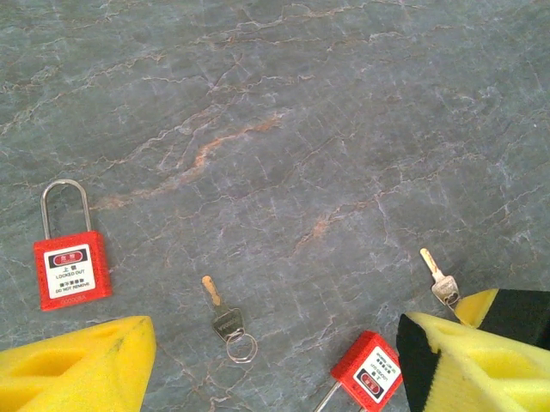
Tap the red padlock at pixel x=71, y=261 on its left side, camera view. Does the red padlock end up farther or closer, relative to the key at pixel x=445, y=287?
closer
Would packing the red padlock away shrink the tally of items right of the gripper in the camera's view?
no
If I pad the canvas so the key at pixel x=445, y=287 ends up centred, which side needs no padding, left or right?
left
